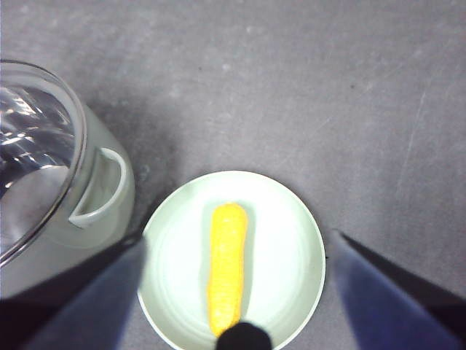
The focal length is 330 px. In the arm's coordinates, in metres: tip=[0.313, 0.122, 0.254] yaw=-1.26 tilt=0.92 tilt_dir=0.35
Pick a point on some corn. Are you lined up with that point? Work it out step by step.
Corn: at (226, 266)
Spot straight below the gripper: (249, 321)
Gap right in the image ≈ -0.022 m
Gap up in the image ≈ 0.046 m
Image right, in the arm's axes = (cos(yaw), sin(yaw)) = (cos(-1.26), sin(-1.26)) = (0.306, -0.952)
Image up, in the arm's axes = (-sin(yaw), cos(yaw)) = (0.952, 0.306)
Move = gap right × image right + gap up × image up = -0.022 × (0.306, -0.952) + 0.046 × (0.952, 0.306) = (0.037, 0.035) m
New position = tip + move = (0.313, 0.122) + (0.037, 0.035) = (0.350, 0.157) m
Length of the move = √(0.037² + 0.035²) = 0.051 m
Lined up (within 0.02 m)? 0.051 ≥ 0.02, so no
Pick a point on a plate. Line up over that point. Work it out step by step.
Plate: at (292, 233)
Spot straight below the gripper: (249, 321)
Gap right in the image ≈ 0.050 m
Gap up in the image ≈ 0.089 m
Image right, in the arm's axes = (cos(yaw), sin(yaw)) = (cos(-1.26), sin(-1.26)) = (0.306, -0.952)
Image up, in the arm's axes = (-sin(yaw), cos(yaw)) = (0.952, 0.306)
Move = gap right × image right + gap up × image up = 0.050 × (0.306, -0.952) + 0.089 × (0.952, 0.306) = (0.100, -0.020) m
New position = tip + move = (0.313, 0.122) + (0.100, -0.020) = (0.413, 0.102) m
Length of the move = √(0.100² + (-0.020)²) = 0.102 m
Lined up to begin with (within 0.02 m)? 0.102 ≥ 0.02, so no
